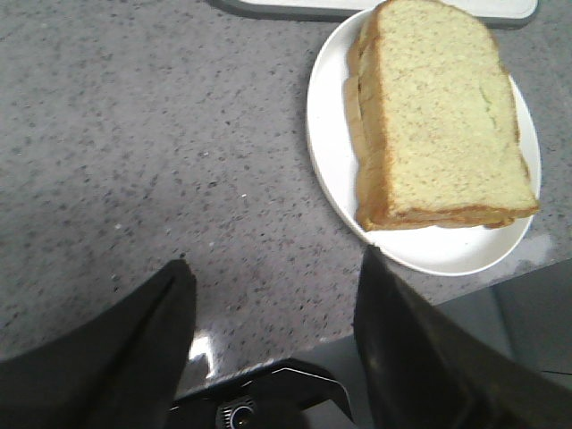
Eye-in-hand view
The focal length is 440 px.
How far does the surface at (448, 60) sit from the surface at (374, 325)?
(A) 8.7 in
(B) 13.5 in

(A)

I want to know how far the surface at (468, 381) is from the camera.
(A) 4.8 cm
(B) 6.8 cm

(B)

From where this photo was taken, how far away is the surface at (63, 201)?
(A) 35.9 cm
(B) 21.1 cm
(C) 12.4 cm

(B)

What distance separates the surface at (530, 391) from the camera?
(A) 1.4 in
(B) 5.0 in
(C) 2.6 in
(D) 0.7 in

(C)

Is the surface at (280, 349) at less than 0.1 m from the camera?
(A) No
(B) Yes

(A)

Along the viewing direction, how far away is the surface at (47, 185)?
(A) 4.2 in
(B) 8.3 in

(B)

